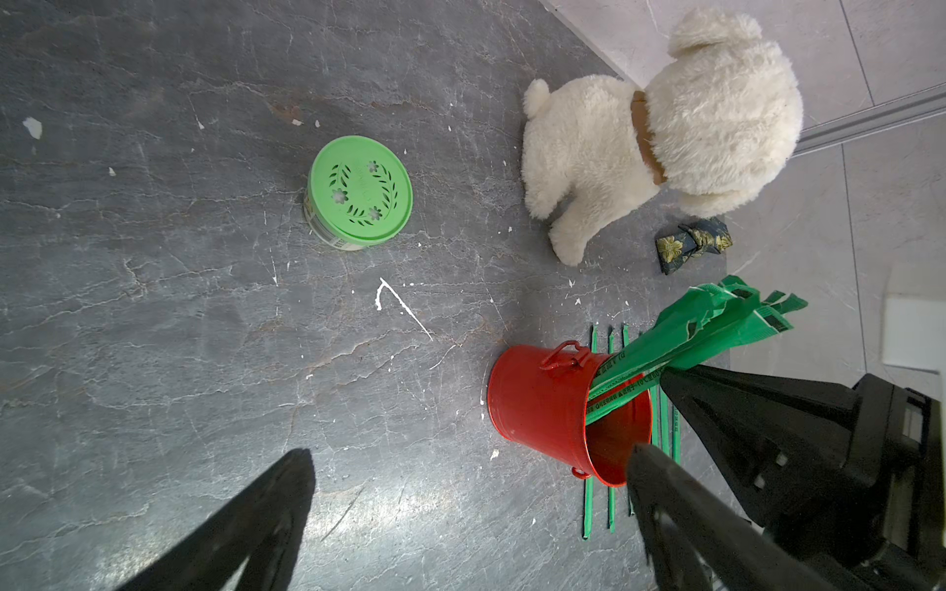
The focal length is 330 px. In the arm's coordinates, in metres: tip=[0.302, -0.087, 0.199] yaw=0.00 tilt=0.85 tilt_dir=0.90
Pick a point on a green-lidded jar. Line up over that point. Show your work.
Green-lidded jar: pixel (361, 192)
Spot straight below the gripper: (329, 391)
Error right in the image: about 0.000 m
Error up in the image: about 0.125 m
Image right, in the arm's axes = (cos(yaw), sin(yaw)) = (cos(0.00), sin(0.00)) = (1.000, 0.000)
Image up, in the arm's axes = (-sin(yaw), cos(yaw)) = (0.000, 1.000)
Move = error right * image right + error up * image up = 0.000 * (1.000, 0.000) + 0.125 * (0.000, 1.000) = (0.000, 0.125) m
Target = tip + move = (0.302, -0.087) + (0.000, 0.125) = (0.302, 0.038) m
Length of the move = sqrt(0.000^2 + 0.125^2) = 0.125 m
Lined up already (within 0.02 m)? 0.125 >= 0.02, so no
